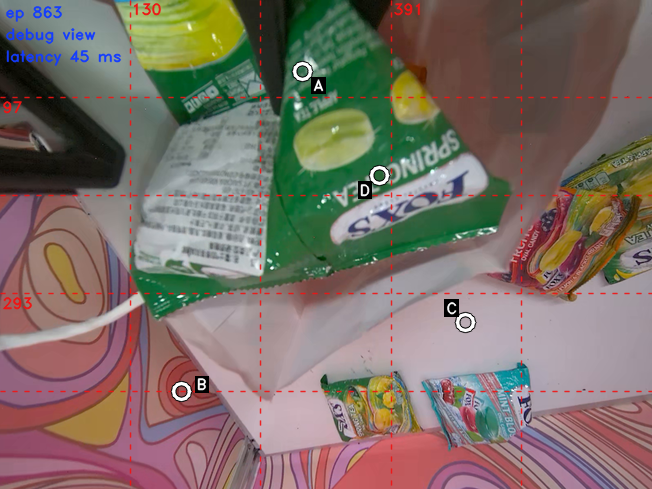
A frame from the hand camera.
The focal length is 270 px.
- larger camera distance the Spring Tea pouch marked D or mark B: mark B
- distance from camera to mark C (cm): 40
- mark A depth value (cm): 6
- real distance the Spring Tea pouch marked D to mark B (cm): 63
